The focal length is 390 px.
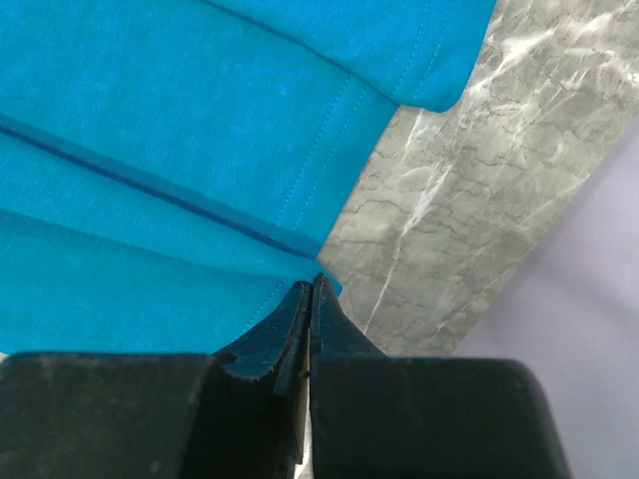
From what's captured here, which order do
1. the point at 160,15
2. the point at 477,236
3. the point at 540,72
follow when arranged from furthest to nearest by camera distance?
the point at 477,236 → the point at 540,72 → the point at 160,15

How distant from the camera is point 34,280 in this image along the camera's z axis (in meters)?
0.142

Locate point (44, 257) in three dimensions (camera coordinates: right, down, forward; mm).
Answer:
(-102, 7, 140)

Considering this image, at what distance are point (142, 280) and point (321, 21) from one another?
0.111 metres

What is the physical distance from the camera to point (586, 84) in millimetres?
146

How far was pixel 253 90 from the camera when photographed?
0.430 feet

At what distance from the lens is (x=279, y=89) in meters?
0.132

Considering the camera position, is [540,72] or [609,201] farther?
[609,201]

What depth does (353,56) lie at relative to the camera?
0.126 metres

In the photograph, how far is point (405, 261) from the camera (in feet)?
0.534

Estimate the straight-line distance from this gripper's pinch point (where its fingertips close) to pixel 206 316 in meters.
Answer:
0.046

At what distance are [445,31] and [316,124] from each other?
0.052 meters

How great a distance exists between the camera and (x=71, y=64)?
12.2cm

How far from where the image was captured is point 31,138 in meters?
0.128

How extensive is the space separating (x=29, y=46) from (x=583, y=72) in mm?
188

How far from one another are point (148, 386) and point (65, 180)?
0.411ft

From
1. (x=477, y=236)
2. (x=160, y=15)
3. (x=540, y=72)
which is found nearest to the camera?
(x=160, y=15)

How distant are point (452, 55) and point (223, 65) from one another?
0.076 m

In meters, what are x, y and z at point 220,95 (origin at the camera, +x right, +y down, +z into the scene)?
(-0.036, -0.048, 0.131)

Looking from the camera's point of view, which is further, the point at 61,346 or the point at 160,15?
the point at 61,346

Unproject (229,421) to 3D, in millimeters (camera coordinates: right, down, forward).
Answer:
(-10, 20, 42)

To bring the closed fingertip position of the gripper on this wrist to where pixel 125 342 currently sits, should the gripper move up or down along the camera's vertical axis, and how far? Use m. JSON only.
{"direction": "down", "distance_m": 0.024}

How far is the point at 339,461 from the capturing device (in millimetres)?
29

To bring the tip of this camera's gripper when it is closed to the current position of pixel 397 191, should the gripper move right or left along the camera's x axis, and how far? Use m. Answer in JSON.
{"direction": "right", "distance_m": 0.032}

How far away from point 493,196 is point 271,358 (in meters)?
0.120

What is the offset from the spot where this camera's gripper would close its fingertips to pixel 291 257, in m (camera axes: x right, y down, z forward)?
(-0.009, -0.011, 0.000)
